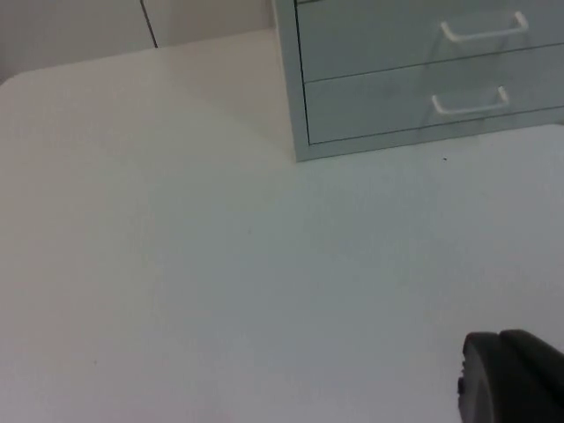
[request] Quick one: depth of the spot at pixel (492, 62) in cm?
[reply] The z-distance from the camera to the spot at pixel (492, 62) is 50.1 centimetres.
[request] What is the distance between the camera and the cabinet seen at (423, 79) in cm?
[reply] The depth of the cabinet seen at (423, 79) is 50.9 centimetres.
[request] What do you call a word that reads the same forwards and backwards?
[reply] It is called a palindrome.
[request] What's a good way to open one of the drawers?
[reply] Grip its handle and pull gently straight out.
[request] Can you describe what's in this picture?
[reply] A grey unit with two visible drawers and light handles stands at the far side of a plain pale surface, with a dark object in the lower right corner.
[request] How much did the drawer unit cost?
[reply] Can't tell from the photo.
